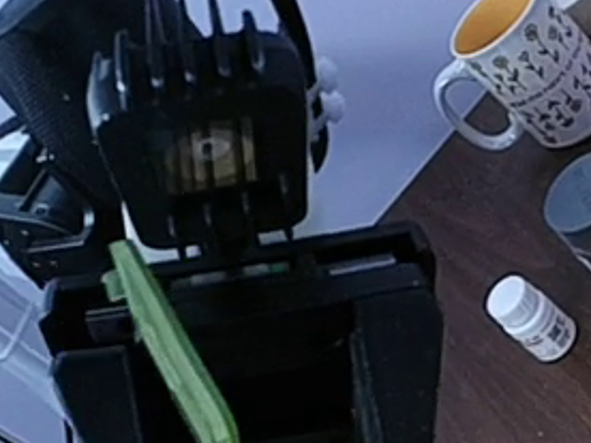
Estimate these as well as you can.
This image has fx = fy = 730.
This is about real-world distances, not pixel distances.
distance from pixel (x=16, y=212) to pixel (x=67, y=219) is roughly three centimetres
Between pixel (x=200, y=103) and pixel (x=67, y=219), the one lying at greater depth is pixel (x=67, y=219).
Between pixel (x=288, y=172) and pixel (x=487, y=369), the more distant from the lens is pixel (x=487, y=369).
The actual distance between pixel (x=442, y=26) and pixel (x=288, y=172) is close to sixty-six centimetres.
